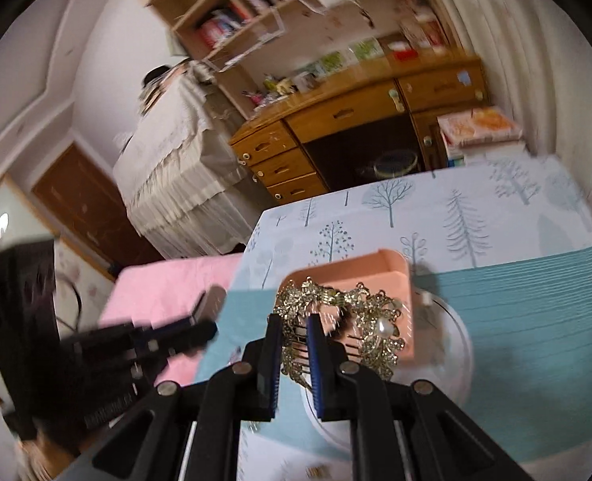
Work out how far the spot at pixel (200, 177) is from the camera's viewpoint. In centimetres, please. 125.1 cm.
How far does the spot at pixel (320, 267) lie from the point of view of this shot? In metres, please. 0.320 m.
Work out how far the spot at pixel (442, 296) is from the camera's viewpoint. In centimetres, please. 24.2 cm.
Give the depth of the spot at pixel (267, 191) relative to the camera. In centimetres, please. 144.9 cm.
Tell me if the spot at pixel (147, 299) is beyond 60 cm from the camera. Yes.
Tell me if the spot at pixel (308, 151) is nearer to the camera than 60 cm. No.
